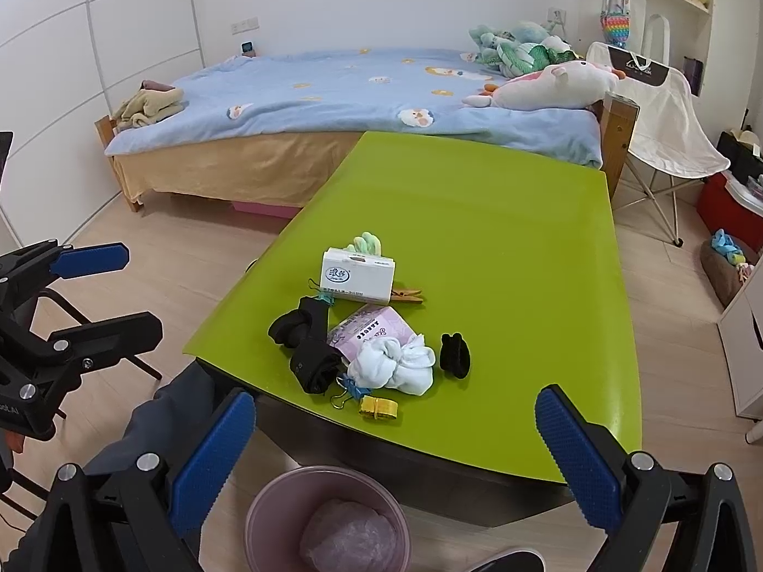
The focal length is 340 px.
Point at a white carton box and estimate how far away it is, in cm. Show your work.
Position in the image: (359, 276)
Edge pixels: (322, 270), (391, 283)
Span in the image = √((391 − 322)² + (283 − 270)²) = 70 px
Physical span ≈ 6.3 cm
Depth = focal length × physical span / span in the image = 340 × 6.3 / 70 = 30.6 cm
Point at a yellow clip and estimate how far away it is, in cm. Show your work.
Position in the image: (379, 407)
Edge pixels: (358, 405), (397, 411)
Span in the image = √((397 − 358)² + (411 − 405)²) = 39 px
Physical span ≈ 3.0 cm
Depth = focal length × physical span / span in the image = 340 × 3.0 / 39 = 26.2 cm
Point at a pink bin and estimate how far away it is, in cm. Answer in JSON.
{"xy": [261, 544], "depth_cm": 33.5}
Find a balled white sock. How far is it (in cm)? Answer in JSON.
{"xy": [393, 366], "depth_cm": 24.8}
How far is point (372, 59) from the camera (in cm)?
132.3
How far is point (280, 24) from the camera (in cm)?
148.0
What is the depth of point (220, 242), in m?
1.076
